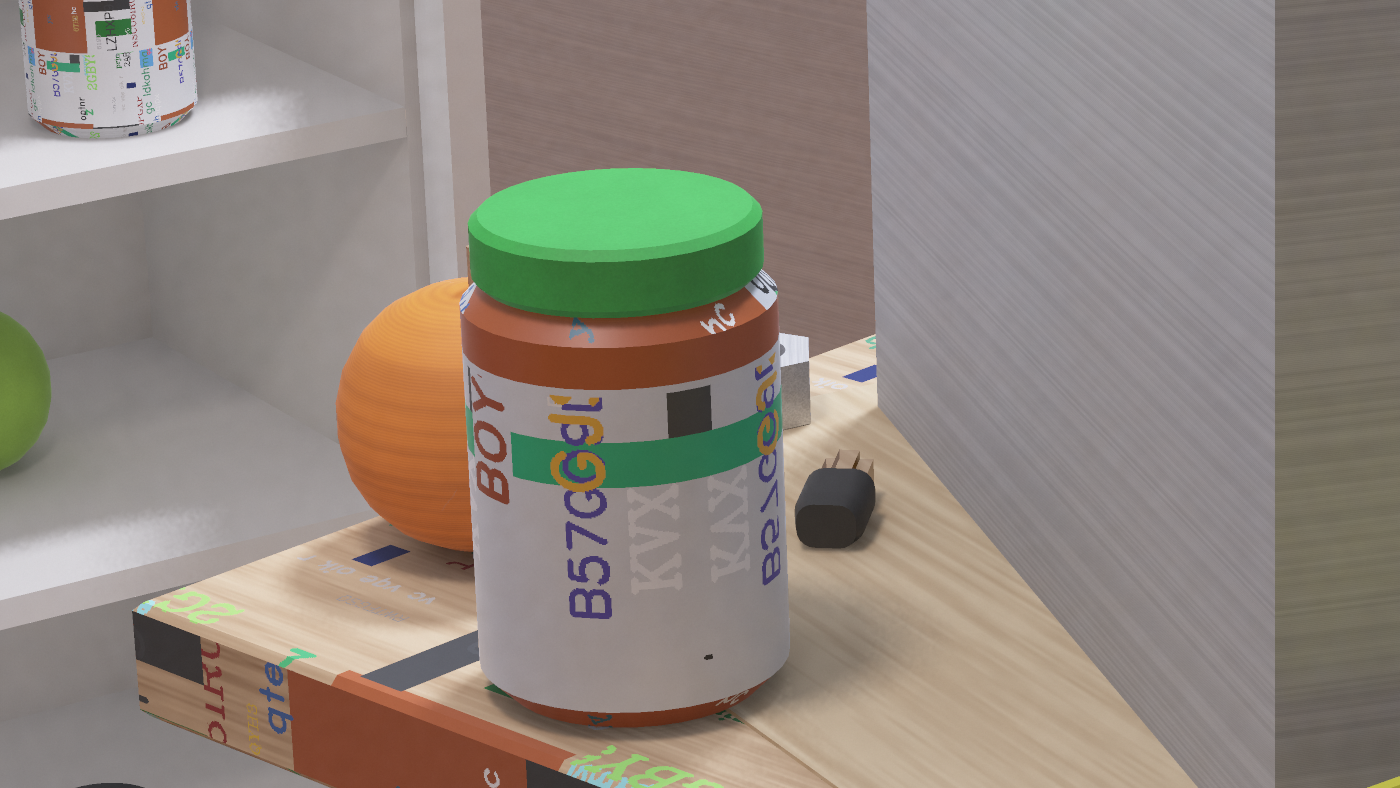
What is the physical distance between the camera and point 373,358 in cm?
117.0

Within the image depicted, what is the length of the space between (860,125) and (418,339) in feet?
11.82

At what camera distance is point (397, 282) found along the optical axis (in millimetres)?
2227

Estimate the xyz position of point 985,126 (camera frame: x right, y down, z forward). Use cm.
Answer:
(6.5, -6.1, 115.0)

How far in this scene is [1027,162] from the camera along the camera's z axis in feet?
3.67

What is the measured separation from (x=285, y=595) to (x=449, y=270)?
0.82 m

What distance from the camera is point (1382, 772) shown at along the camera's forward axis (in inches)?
39.40

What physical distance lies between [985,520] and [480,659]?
0.476 ft

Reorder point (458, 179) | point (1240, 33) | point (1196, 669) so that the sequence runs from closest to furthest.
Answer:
point (1240, 33), point (1196, 669), point (458, 179)

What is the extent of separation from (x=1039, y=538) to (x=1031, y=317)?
52mm

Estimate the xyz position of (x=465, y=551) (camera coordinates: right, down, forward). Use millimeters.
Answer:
(-56, 37, 1195)

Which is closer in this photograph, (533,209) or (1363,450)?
(1363,450)

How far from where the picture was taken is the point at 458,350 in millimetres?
1160

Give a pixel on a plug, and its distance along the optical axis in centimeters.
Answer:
[836, 501], 118.0 centimeters

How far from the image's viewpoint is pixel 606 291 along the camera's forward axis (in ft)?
3.45

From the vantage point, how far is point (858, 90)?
486.6cm

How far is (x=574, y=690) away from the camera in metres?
1.08

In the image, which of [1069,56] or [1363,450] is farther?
[1069,56]
